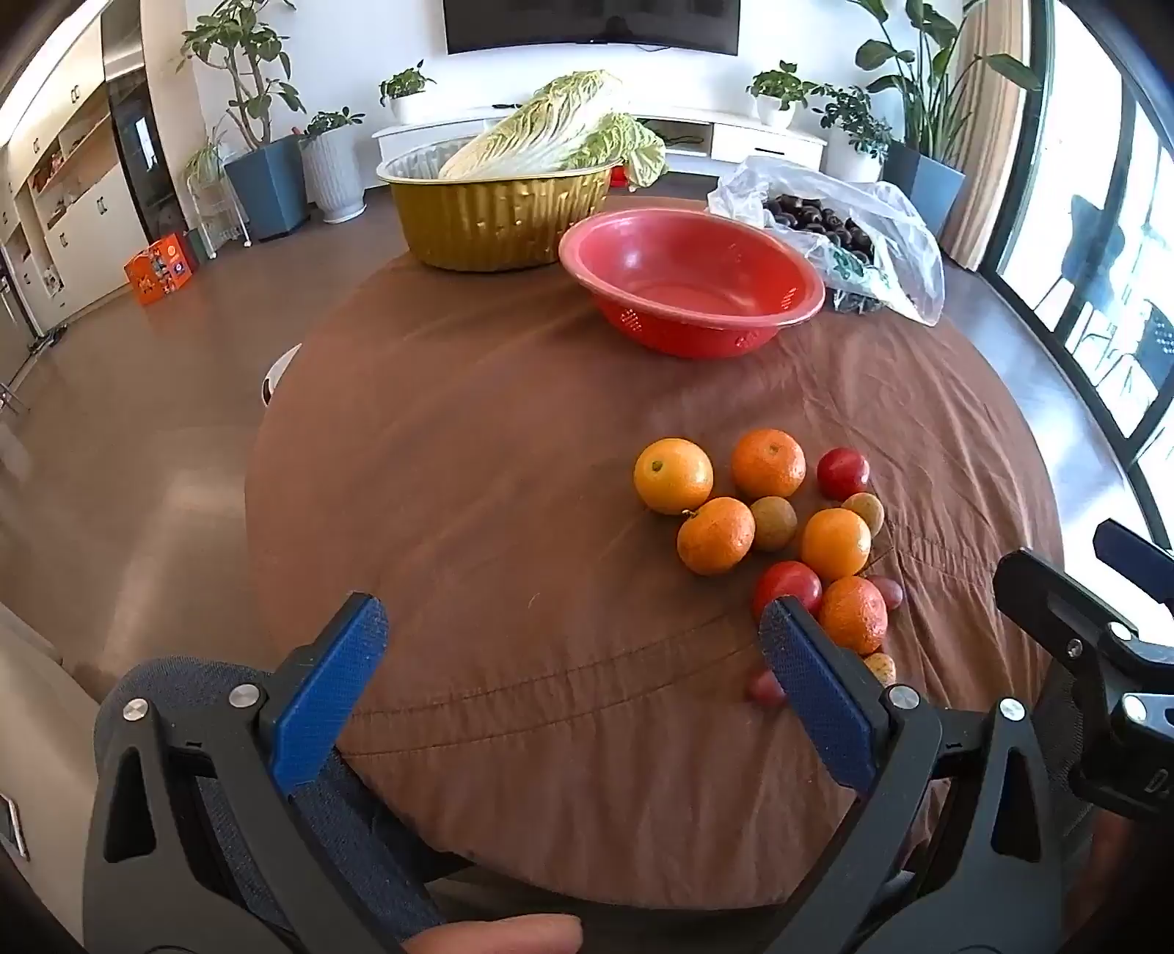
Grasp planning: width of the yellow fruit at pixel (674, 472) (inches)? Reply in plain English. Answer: Width-wise, the yellow fruit at pixel (674, 472) comes in at 1.5 inches.
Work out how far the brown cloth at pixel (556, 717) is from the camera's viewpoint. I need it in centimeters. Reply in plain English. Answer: The camera sees the brown cloth at pixel (556, 717) at a depth of 16.5 centimeters.
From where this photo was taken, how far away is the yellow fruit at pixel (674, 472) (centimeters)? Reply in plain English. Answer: Looking through the camera, the yellow fruit at pixel (674, 472) is about 20.3 centimeters away.
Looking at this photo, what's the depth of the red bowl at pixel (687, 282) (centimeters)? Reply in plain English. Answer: Along the camera's viewing axis, the red bowl at pixel (687, 282) is 36.8 centimeters out.
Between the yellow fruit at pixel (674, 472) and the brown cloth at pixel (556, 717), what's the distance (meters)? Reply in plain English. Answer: The Euclidean distance from the yellow fruit at pixel (674, 472) to the brown cloth at pixel (556, 717) measures 0.119 meters.
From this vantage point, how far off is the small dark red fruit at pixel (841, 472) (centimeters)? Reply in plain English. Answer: The z-distance from the camera to the small dark red fruit at pixel (841, 472) is 21.6 centimeters.
